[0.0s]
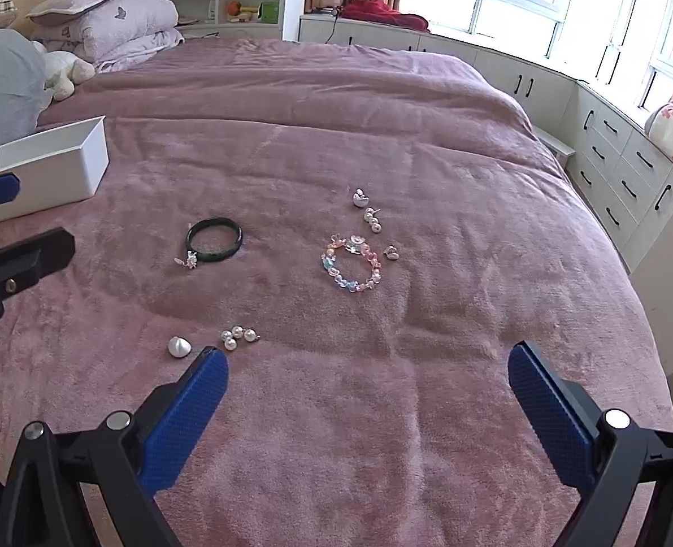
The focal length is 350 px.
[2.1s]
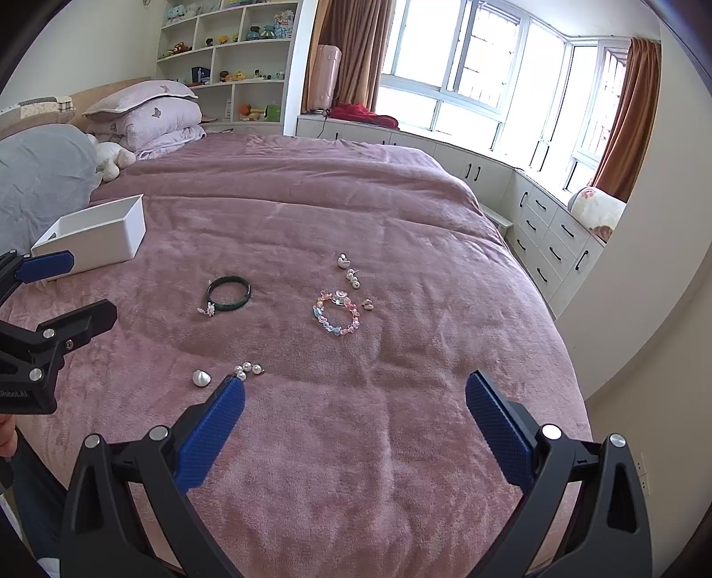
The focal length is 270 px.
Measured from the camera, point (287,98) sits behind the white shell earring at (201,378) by 42.5 inches.
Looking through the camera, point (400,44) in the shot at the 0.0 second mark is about 65.6 inches away.
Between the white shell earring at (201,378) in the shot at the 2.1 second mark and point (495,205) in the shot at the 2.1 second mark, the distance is 94.5 inches.
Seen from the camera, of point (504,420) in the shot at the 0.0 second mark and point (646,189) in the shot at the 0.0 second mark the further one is point (646,189) in the shot at the 0.0 second mark.
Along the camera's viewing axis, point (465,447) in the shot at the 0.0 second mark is 9.9 inches out.
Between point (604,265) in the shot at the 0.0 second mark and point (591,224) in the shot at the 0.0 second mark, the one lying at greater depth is point (591,224) in the shot at the 0.0 second mark.
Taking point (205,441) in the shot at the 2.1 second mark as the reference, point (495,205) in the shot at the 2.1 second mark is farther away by 77.4 inches.
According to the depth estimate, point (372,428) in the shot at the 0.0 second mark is 10.5 inches from the camera.
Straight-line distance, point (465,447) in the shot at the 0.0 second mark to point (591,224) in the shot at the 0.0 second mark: 19.5 inches.
